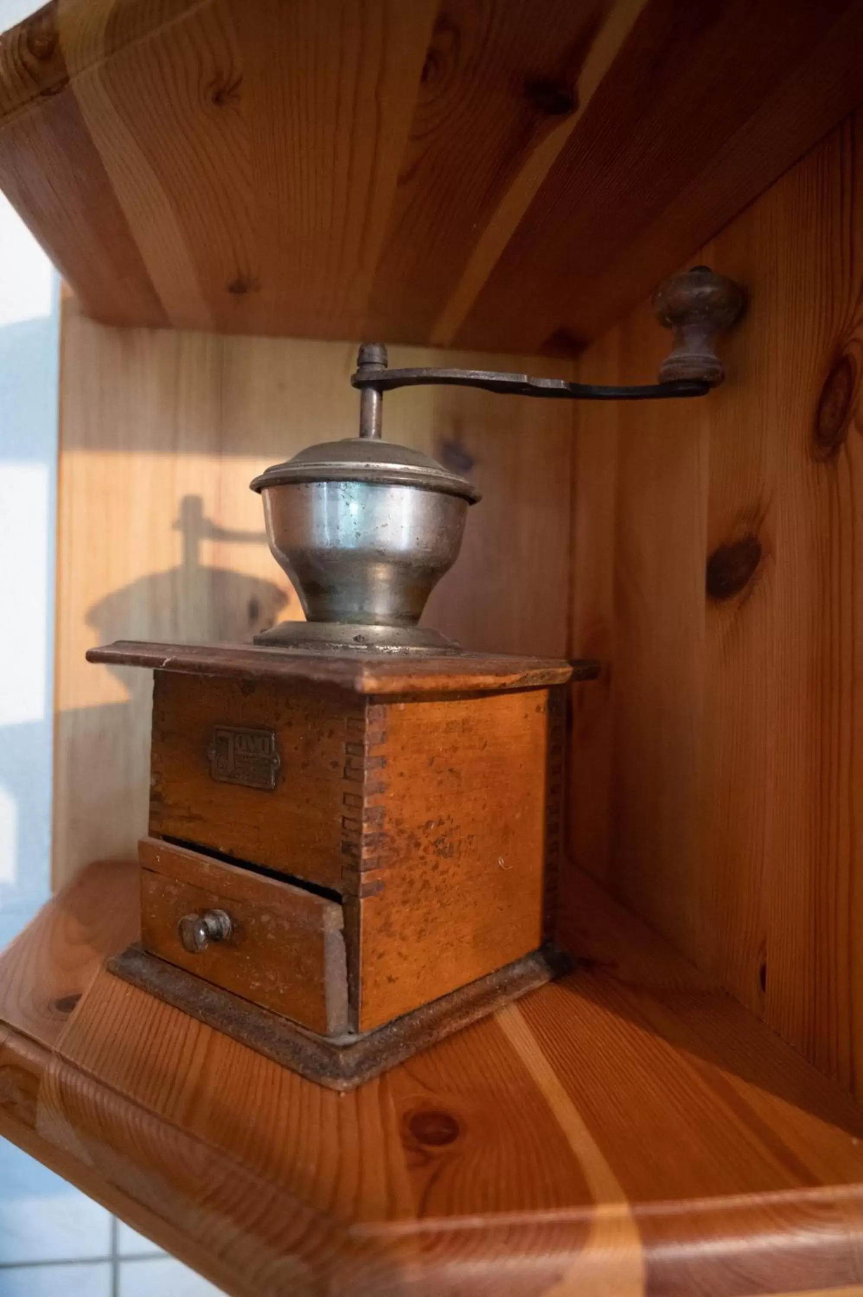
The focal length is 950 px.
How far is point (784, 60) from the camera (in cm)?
28.5
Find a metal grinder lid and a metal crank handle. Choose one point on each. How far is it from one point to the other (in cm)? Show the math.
Metal grinder lid: pixel (366, 468), depth ≈ 34.2 cm
Metal crank handle: pixel (678, 375), depth ≈ 35.8 cm
Difference in the image plane ≈ 12.2 cm
Depth difference = 35.8 - 34.2 = 1.6 cm
Straight-line distance = √(difference in the image plane² + depth difference²) = √(12.2² + 1.6²) = 12.3 cm
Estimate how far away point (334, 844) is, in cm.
30.0
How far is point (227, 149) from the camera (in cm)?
34.0
